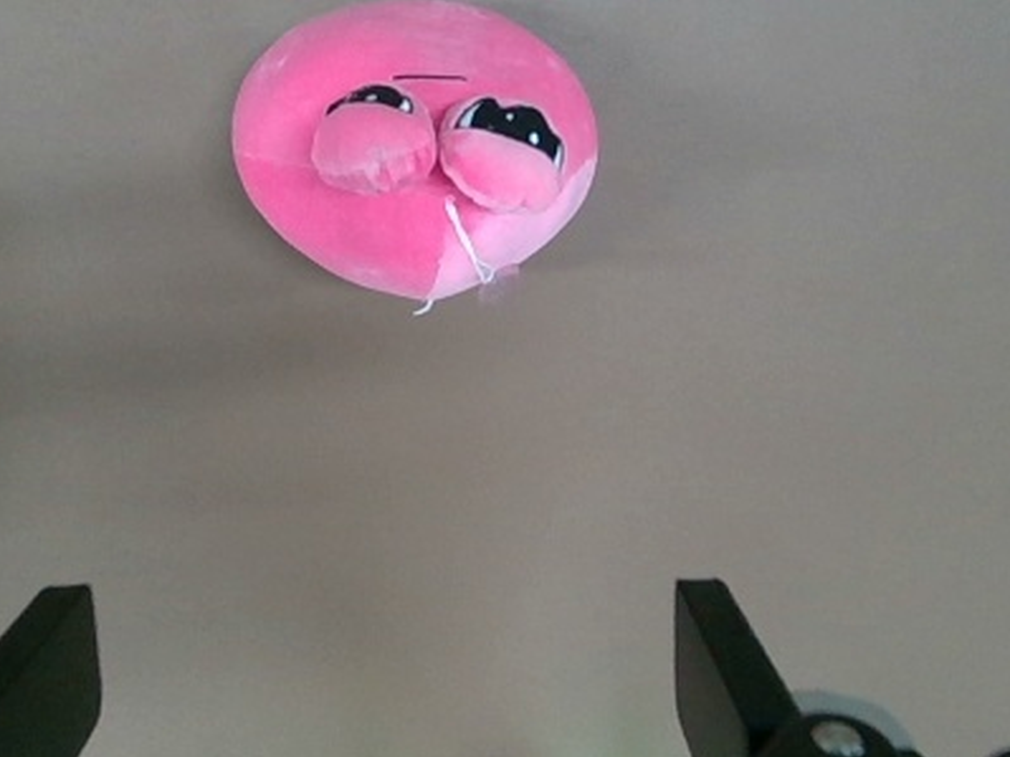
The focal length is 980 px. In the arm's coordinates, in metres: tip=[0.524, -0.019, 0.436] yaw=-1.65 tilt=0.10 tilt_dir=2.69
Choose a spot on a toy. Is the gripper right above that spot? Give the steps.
Toy: pixel (413, 140)
Going straight down, the gripper lands at: (445, 240)
Error right in the picture ≈ -0.010 m
Error up in the picture ≈ 0.051 m
Picture right, in the arm's axes = (cos(yaw), sin(yaw)) = (cos(-1.65), sin(-1.65)) = (-0.079, -0.997)
Picture up, in the arm's axes = (-sin(yaw), cos(yaw)) = (0.997, -0.079)
Move = error right * picture right + error up * picture up = -0.010 * (-0.079, -0.997) + 0.051 * (0.997, -0.079) = (0.052, 0.006) m
New position = tip + move = (0.524, -0.019) + (0.052, 0.006) = (0.576, -0.013) m
Length of the move = sqrt(0.052^2 + 0.006^2) = 0.052 m
Lined up (within 0.02 m)? 0.052 >= 0.02, so no
